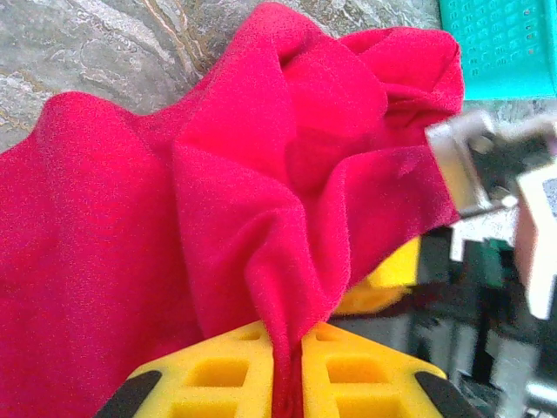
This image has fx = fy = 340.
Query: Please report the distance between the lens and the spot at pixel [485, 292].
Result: 12.9 centimeters
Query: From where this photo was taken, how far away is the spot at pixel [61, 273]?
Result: 13.9 centimeters
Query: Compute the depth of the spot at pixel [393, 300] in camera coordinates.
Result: 13.2 centimeters
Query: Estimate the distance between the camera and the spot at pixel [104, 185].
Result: 13.8 centimeters
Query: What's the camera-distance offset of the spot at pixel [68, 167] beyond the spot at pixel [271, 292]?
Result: 5.7 centimeters
